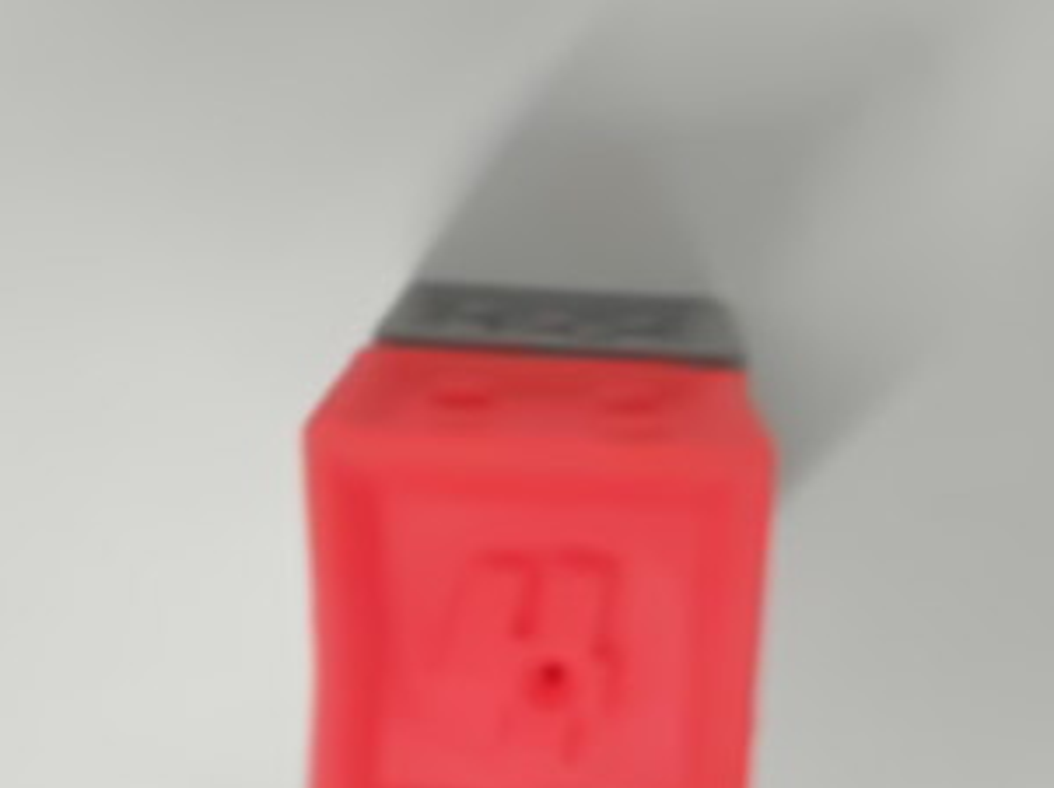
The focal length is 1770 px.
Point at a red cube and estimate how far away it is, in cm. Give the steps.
Pixel: (544, 502)
Opposite edges: (317, 565), (761, 586)
Size in pixels = sqrt((761 - 317)^2 + (586 - 565)^2) = 444 px
Actual size: about 5.1 cm
Distance = focal length * actual size / size in pixels = 1770 * 5.1 / 444 = 20.3 cm
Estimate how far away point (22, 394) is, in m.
0.302
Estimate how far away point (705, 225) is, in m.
0.294
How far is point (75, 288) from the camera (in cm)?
29.6
